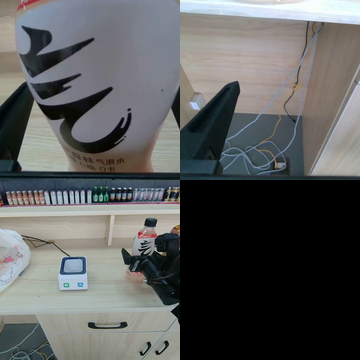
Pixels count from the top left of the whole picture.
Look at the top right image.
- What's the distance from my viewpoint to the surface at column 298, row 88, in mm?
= 1027
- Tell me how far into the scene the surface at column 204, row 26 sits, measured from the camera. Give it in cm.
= 83.8
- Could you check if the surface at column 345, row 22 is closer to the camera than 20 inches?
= yes
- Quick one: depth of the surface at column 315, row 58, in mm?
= 786
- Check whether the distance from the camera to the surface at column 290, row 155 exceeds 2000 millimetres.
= no
